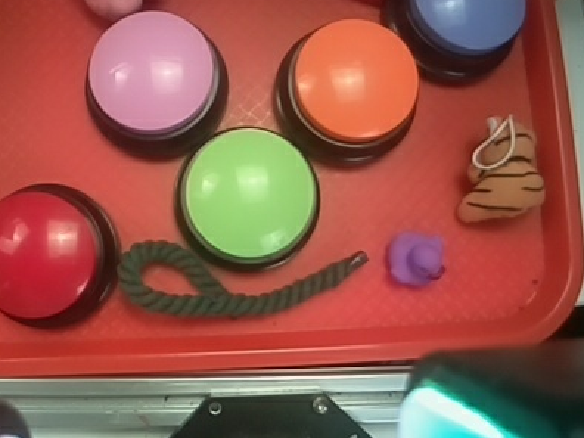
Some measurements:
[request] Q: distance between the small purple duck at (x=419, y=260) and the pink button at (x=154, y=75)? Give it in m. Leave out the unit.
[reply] 0.187
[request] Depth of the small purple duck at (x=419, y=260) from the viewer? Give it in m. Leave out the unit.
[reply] 0.300
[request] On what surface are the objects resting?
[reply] A red plastic tray.
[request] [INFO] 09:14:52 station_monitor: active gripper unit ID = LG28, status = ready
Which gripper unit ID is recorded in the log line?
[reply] The recorded gripper unit ID is LG28.
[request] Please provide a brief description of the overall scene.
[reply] Several round, dome-topped buttons in different colors are arranged alongside a looped length of rope and some small toys. Part of a dark device with a bright glow is visible near the lower right corner.
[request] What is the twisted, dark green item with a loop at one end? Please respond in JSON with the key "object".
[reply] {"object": "rope"}
